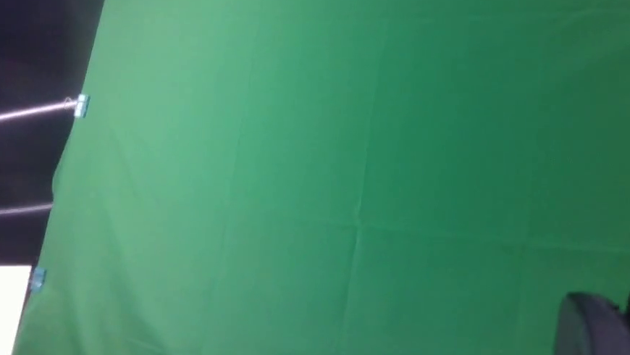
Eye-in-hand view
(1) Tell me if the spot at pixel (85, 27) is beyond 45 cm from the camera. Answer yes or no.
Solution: yes
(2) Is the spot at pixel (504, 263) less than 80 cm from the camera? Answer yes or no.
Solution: yes
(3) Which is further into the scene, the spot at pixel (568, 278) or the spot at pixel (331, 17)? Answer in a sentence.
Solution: Of the spot at pixel (568, 278) and the spot at pixel (331, 17), the one with the larger depth is the spot at pixel (331, 17).
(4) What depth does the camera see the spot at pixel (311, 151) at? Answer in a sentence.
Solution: Seen from the camera, the spot at pixel (311, 151) lies at a depth of 75.5 cm.
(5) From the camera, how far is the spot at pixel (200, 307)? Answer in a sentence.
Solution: The depth of the spot at pixel (200, 307) is 79.9 cm.
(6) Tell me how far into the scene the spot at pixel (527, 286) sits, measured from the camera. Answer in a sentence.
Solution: Measured from the camera, the spot at pixel (527, 286) is 60.0 cm away.
